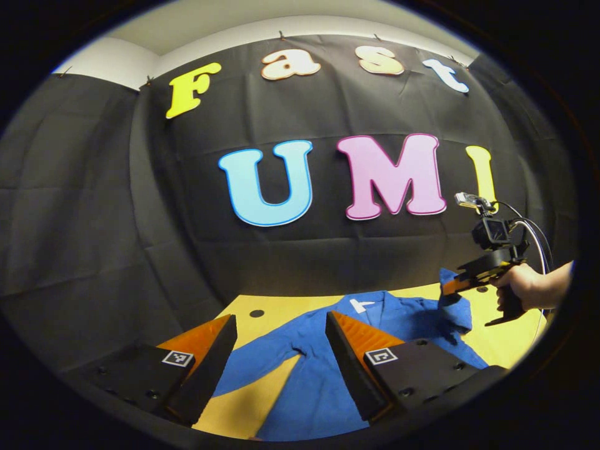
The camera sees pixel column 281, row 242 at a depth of 736 mm.
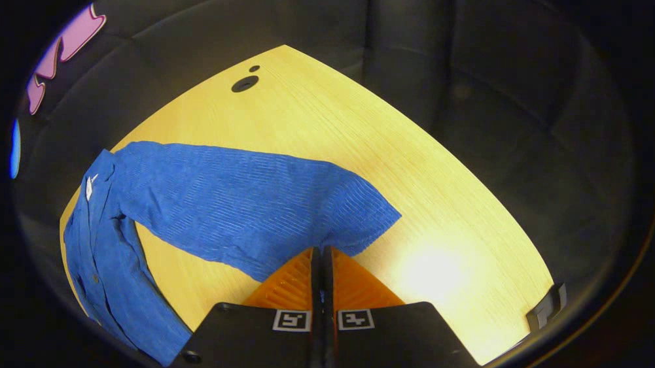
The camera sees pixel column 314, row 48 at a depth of 447 mm.
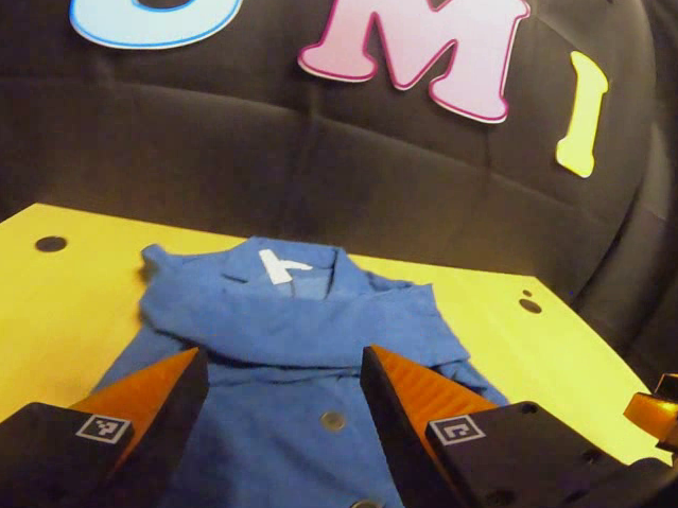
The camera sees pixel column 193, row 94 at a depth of 431 mm.
